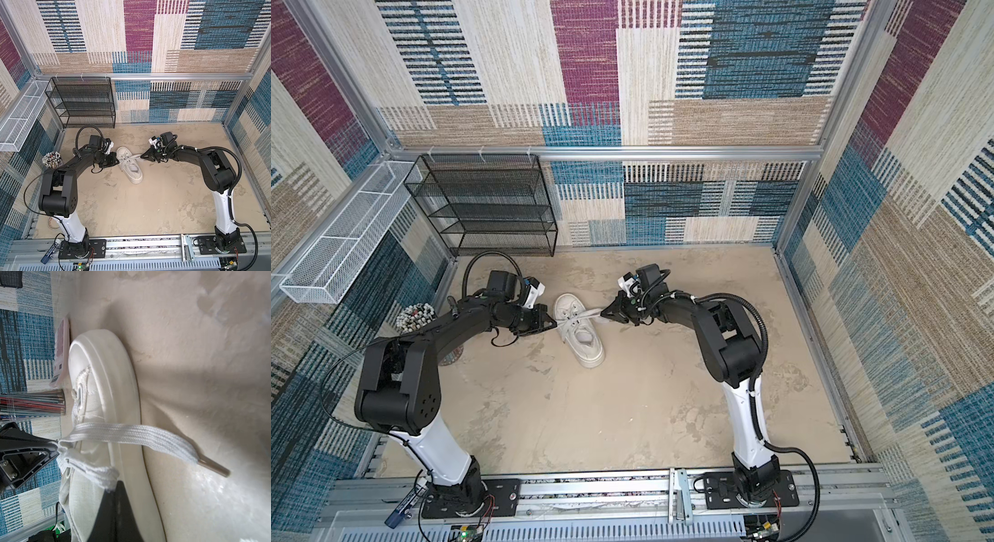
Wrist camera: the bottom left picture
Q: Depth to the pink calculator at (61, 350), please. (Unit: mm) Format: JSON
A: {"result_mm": 323}
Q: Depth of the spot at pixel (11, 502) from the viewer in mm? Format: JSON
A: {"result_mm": 592}
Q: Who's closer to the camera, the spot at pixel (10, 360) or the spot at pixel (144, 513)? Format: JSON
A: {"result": "spot at pixel (144, 513)"}
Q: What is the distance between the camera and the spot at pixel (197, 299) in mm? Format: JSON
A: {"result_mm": 100}
